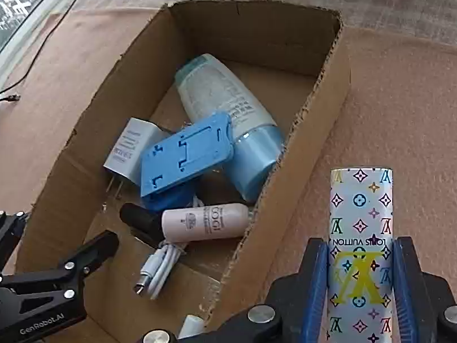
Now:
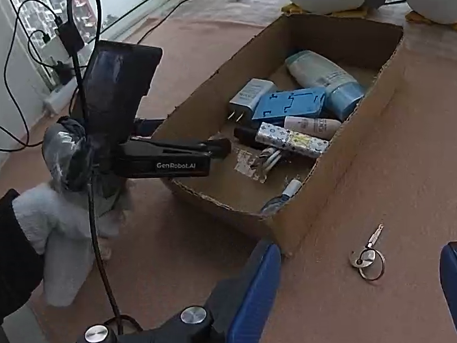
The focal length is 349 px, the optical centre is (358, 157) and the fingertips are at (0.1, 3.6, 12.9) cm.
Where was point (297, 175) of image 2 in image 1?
[198, 300]
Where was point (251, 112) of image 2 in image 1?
[132, 182]
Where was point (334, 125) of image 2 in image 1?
[237, 216]
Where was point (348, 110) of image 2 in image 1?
[259, 181]
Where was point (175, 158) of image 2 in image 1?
[37, 316]
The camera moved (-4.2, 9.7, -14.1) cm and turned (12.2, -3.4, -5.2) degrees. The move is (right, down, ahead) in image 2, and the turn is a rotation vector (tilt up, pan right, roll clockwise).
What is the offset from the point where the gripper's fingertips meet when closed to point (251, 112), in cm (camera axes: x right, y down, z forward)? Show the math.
Match in image 1: (132, 182)
Lens distortion: large, but it mostly cancels out here
Corrected for the turn = (132, 182) rotated by (-12.2, 3.4, 5.2) degrees = (149, 237)
Shift in y = 237 - 112 = 125 px
Pixels from centre = 237 - 157 = 80 px
Depth = (focal length · move down - pixels from centre · move ahead) / shift = (349 · 9.7 - 80 · (-14.1)) / 125 = (3385.3 - (-1128)) / 125 = 4513.3 / 125 = 36.1 cm
Right of the camera ≈ -11.6 cm
Down from the camera ≈ -4.9 cm
From the fingertips = (right, down, depth) - fingertips = (-11.6, -4.9, 36.1) - (0.1, 3.6, 12.9) = (-11.7, -8.5, 23.2) cm
Between the fingers? no
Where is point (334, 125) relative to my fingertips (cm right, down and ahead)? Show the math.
Match in image 1: (237, 216)
Lens distortion: small
Corrected for the turn = (237, 216) rotated by (-12.2, 3.4, 5.2) degrees = (245, 283)
Shift in y = 283 - 125 = 158 px
Pixels from centre = 283 - 157 = 126 px
Depth = (focal length · move down - pixels from centre · move ahead) / shift = (349 · 9.7 - 126 · (-14.1)) / 158 = (3385.3 - (-1776.6)) / 158 = 5161.9 / 158 = 32.7 cm
Right of the camera = (x - centre x) · depth / focal length = (334 - 358) · 32.7 / 349 = -2.2 cm
Down from the camera = (y - centre y) · depth / focal length = (125 - 157) · 32.7 / 349 = -3.0 cm
From the fingertips = (right, down, depth) - fingertips = (-2.2, -3.0, 32.7) - (0.1, 3.6, 12.9) = (-2.3, -6.6, 19.8) cm
Between the fingers? no
